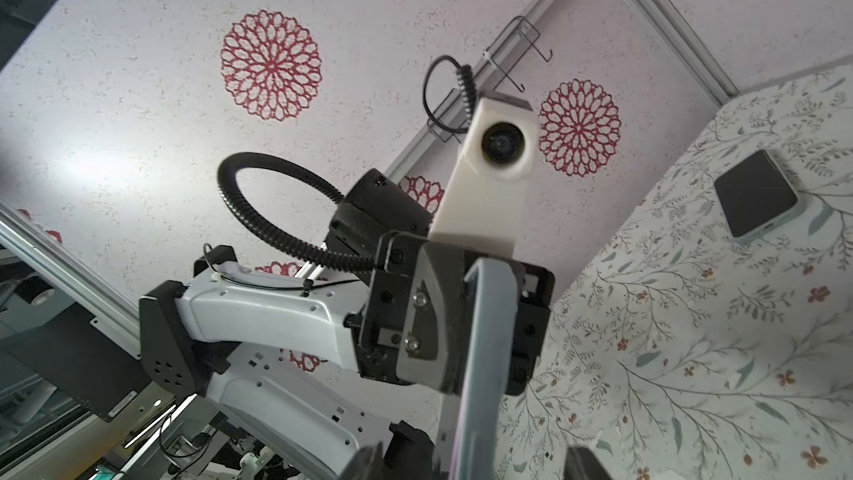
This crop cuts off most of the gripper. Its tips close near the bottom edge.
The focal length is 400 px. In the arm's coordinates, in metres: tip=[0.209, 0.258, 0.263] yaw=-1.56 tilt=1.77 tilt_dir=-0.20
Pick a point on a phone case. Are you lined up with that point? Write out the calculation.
Phone case: at (485, 352)
Going straight down, the gripper lands: below the picture
Offset right in the picture ~ 0.015 m
Offset up in the picture ~ 0.023 m
Picture right, in the arm's axes = (cos(yaw), sin(yaw)) = (cos(-1.56), sin(-1.56)) = (0.011, -1.000)
Picture up, in the arm's axes = (-sin(yaw), cos(yaw)) = (1.000, 0.011)
Move = offset right * picture right + offset up * picture up = 0.015 * (0.011, -1.000) + 0.023 * (1.000, 0.011) = (0.023, -0.015) m
Target = tip + move = (0.209, 0.258) + (0.023, -0.015) = (0.232, 0.243) m
Distance to move = sqrt(0.023**2 + (-0.015)**2) = 0.027 m
Lined up (within 0.02 m)? 0.027 >= 0.02, so no
